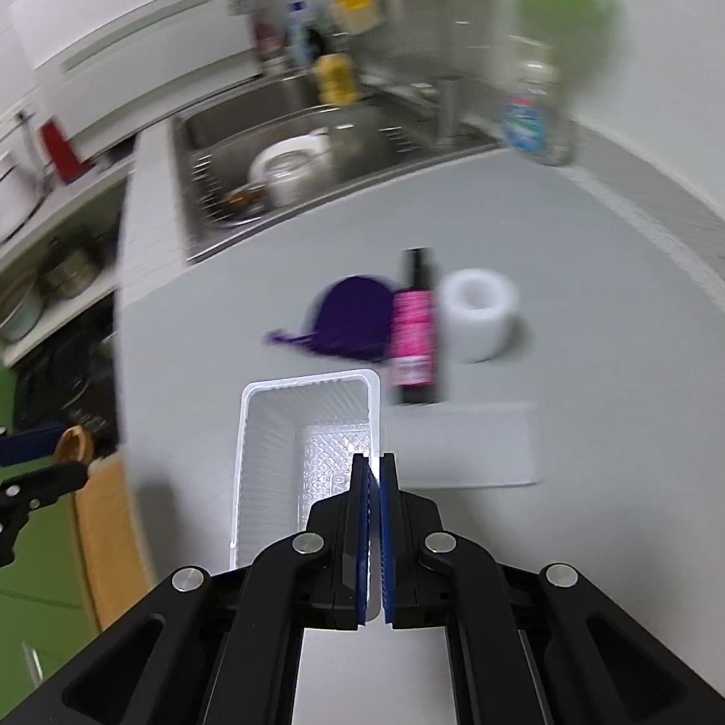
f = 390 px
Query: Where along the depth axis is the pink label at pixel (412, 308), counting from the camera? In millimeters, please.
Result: About 250 millimeters from the camera.
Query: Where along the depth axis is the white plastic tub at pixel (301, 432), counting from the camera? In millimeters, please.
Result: About 152 millimeters from the camera.
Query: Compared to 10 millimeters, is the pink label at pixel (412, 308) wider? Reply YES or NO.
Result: YES
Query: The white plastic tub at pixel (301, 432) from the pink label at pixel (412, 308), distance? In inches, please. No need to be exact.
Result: That's roughly 5 inches.
